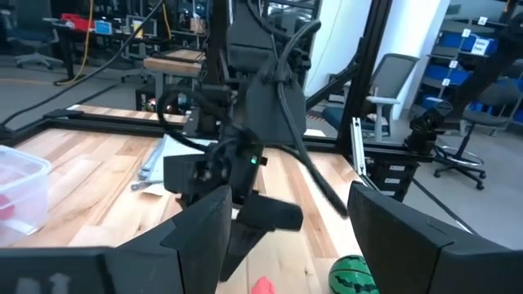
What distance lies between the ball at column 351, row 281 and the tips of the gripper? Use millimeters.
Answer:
220 millimetres
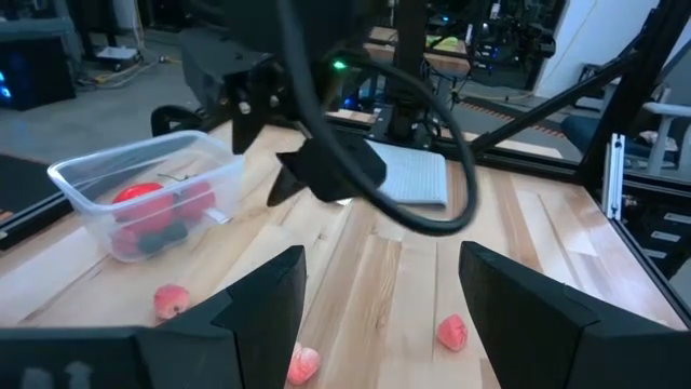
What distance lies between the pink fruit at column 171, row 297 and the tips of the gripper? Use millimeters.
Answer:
272 millimetres
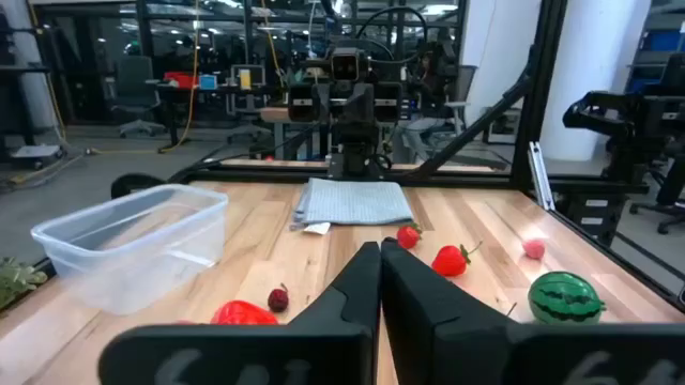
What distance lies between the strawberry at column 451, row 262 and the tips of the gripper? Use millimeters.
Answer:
349 millimetres
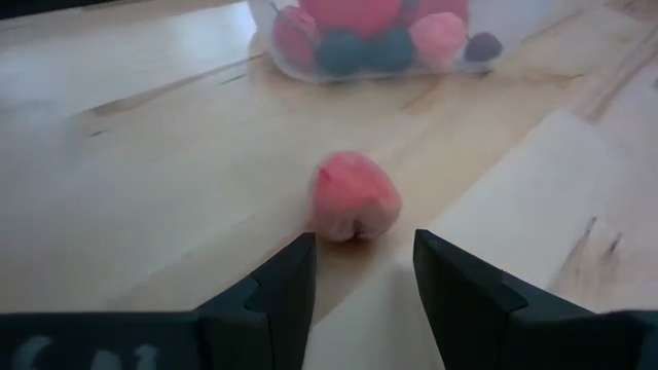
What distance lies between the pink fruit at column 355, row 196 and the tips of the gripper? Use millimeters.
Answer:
18 millimetres
